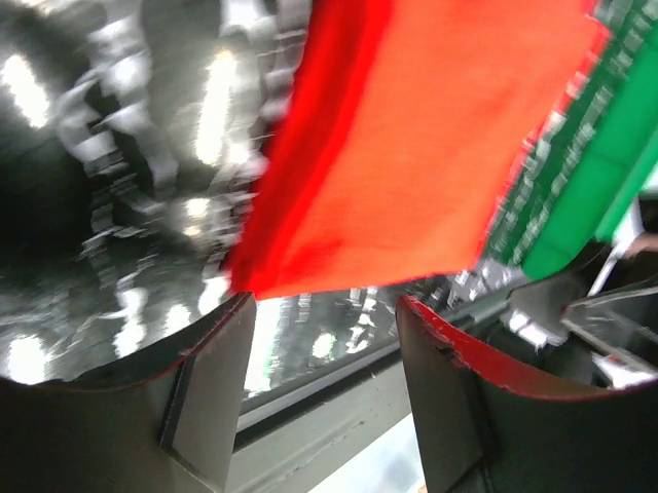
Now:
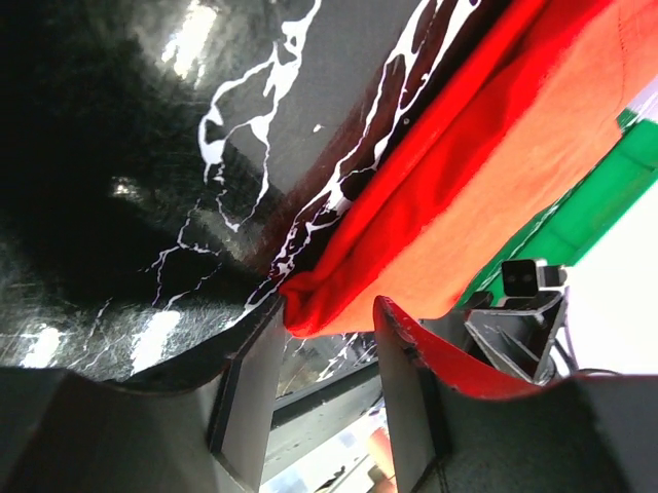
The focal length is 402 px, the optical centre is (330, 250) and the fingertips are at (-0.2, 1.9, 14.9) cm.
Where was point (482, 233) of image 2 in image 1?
[455, 168]
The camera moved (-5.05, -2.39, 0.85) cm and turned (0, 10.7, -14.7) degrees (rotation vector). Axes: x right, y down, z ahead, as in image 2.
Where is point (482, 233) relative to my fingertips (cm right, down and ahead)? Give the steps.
Match in image 1: (455, 168)
Lens distortion: small
Without the rotation = (455, 168) rotated by (0, -10.7, 14.7) degrees = (393, 195)
Shift in x = 393 − 482 = -89 px
Pixels from centre = 393 − 330 = 63 px
Depth = (focal length × move right − pixels from centre × move ahead) ÷ shift = (402 × (-5.05) − 63 × 0.85) ÷ (-89) = (-2030.1 − 53.55) ÷ (-89) = -2083.65 ÷ (-89) = 23.4 cm
Right of the camera = (x − centre x) × depth ÷ focal length = (482 − 330) × 23.4 ÷ 402 = 8.8 cm
Down from the camera = (y − centre y) × depth ÷ focal length = (233 − 250) × 23.4 ÷ 402 = -1.0 cm
From the fingertips = (right, down, depth) − fingertips = (8.8, -1.0, 23.4) − (-0.2, 1.9, 14.9) = (9.0, -2.9, 8.5) cm
Would closing now pinch that exact spot? no
